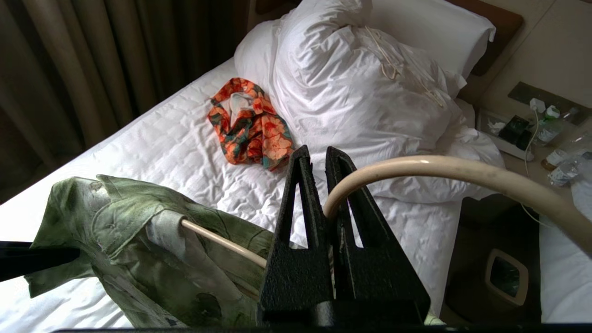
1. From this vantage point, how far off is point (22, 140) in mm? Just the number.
1502
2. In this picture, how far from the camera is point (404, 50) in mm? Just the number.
1144
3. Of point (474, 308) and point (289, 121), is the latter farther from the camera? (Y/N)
N
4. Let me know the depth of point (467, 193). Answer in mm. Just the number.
1051
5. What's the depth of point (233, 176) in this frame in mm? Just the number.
1007
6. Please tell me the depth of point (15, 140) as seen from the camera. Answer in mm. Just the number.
1477
